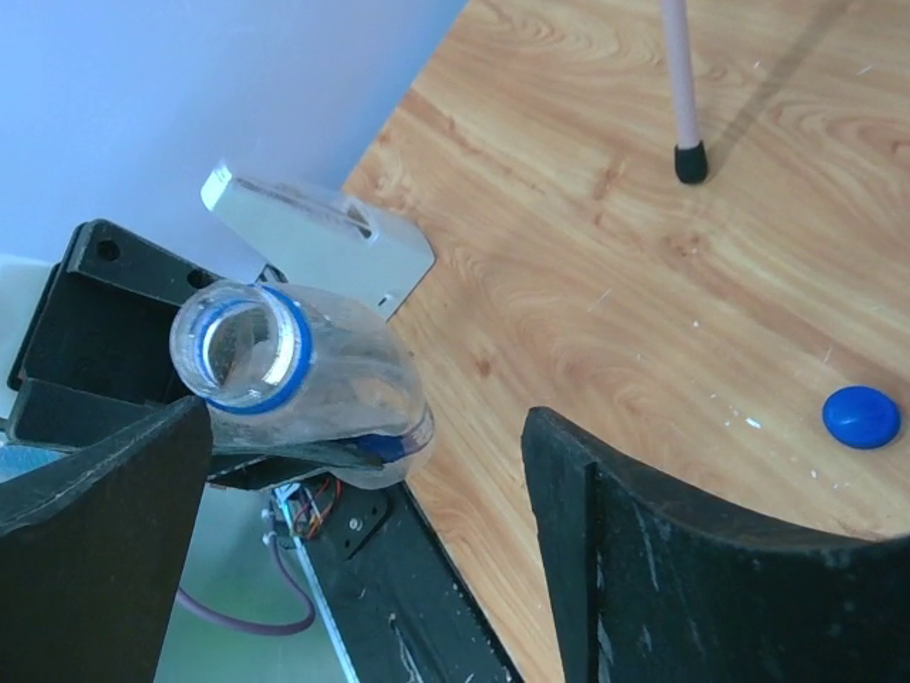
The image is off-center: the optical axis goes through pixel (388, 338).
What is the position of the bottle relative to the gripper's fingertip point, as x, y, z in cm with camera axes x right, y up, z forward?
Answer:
-1.5, 1.3, -1.6
